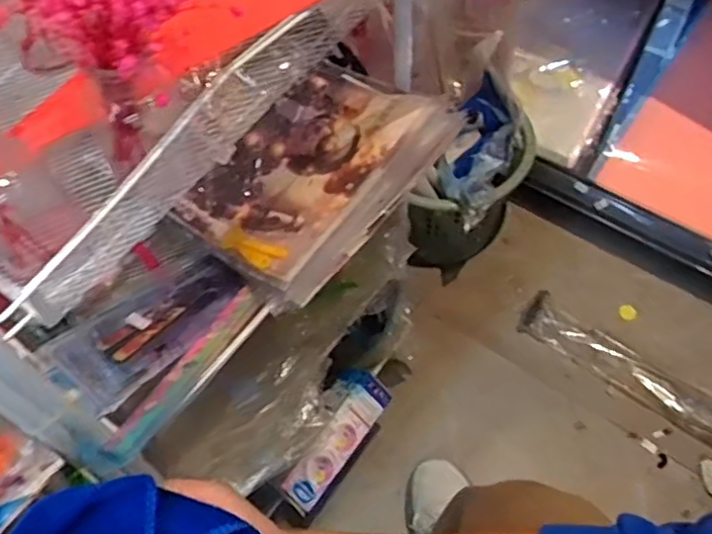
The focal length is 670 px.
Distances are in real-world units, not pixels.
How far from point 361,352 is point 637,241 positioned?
0.509 m

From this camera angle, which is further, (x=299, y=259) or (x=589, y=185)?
(x=589, y=185)

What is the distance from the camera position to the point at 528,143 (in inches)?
45.42

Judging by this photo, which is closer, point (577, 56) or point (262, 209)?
point (262, 209)

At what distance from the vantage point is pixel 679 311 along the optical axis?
108.8cm

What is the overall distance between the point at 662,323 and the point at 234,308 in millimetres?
809

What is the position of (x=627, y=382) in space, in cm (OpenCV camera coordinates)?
(41.2, 17.5, 100.9)

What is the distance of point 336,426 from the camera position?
0.851 meters

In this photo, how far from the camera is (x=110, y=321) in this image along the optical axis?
594mm

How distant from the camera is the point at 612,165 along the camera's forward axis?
1133mm

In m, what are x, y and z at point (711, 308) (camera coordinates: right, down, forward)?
(0.565, 0.065, 1.058)

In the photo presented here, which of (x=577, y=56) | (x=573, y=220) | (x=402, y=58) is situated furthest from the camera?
(x=577, y=56)

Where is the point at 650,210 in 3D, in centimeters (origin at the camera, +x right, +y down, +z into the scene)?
(47.7, -9.2, 108.0)

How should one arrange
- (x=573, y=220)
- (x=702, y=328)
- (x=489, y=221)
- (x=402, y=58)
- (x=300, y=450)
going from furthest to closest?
(x=489, y=221) → (x=573, y=220) → (x=702, y=328) → (x=300, y=450) → (x=402, y=58)

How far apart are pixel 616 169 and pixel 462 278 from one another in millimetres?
318

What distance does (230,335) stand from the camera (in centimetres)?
58.1

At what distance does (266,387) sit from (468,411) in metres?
0.484

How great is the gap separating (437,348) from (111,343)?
656 mm

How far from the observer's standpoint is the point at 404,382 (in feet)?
3.604

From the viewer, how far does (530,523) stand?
0.518 meters

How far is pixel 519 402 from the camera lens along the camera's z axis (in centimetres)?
105.2

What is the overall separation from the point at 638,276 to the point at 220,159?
30.65 inches

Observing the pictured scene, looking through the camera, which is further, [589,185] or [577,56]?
[577,56]
